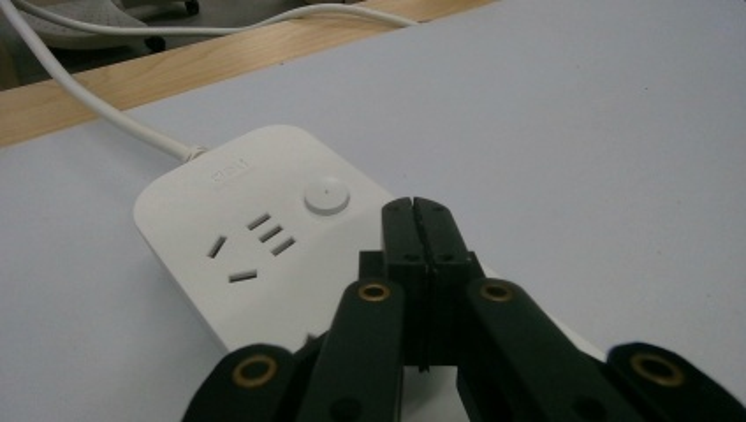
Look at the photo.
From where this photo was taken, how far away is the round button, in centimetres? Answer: 12.2 centimetres
